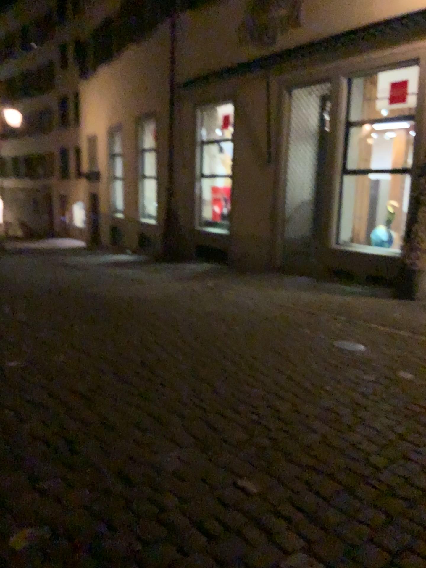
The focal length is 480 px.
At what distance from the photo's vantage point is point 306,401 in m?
3.41

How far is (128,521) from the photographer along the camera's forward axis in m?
2.00

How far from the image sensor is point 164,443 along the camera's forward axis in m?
2.66

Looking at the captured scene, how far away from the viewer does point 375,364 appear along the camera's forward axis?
4.32m

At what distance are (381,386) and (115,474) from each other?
2.38 metres

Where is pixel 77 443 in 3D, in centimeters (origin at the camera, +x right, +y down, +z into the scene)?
(-74, 91, 261)

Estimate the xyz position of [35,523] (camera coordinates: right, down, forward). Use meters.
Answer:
(-0.74, 1.03, 2.00)

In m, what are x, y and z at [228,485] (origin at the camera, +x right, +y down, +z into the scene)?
(0.08, 1.01, 2.30)

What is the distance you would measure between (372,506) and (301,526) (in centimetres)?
41

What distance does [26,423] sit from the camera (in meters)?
2.83

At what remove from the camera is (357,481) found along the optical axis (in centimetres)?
241

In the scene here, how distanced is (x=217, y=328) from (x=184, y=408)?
1778 millimetres

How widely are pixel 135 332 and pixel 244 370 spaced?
122cm

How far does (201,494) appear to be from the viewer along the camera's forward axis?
2221mm

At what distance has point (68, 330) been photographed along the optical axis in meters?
4.53

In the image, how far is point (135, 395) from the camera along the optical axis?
10.9 ft

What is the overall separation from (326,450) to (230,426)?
0.58 metres
